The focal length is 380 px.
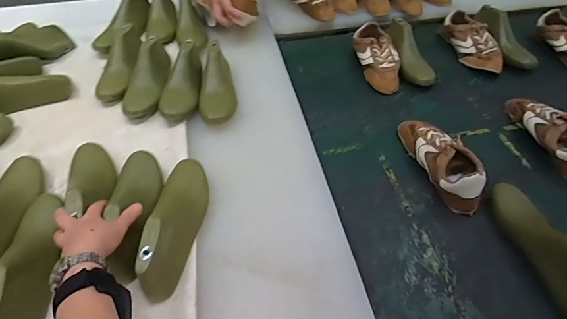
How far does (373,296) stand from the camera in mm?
589

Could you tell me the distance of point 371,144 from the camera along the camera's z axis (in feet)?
2.605

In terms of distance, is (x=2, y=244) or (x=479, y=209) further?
(x=479, y=209)

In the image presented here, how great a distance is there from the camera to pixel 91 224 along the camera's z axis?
0.477 meters

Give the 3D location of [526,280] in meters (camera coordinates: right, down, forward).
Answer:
(0.374, 0.186, 0.621)

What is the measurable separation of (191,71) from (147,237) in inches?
16.38

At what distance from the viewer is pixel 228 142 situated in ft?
2.340

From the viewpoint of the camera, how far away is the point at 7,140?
0.715 m

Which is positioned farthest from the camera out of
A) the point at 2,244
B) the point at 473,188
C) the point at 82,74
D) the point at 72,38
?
the point at 72,38

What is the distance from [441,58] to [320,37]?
1.070 ft

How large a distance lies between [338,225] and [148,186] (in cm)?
31.6

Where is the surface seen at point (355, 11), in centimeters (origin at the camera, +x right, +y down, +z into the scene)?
(19.9, -41.1, 105.3)

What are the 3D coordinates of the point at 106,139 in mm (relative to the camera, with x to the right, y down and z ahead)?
(-343, -39, 715)

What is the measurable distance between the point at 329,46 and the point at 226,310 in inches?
30.23

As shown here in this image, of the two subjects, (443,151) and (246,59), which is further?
(246,59)

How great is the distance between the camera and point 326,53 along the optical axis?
103.8cm

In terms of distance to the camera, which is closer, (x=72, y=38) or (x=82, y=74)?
(x=82, y=74)

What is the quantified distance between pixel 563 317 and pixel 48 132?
3.062ft

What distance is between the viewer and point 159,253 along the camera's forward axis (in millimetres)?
505

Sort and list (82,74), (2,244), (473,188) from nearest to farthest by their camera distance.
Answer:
(2,244), (473,188), (82,74)

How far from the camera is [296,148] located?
712 mm

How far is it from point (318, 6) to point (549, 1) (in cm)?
81.4

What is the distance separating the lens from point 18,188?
593 mm
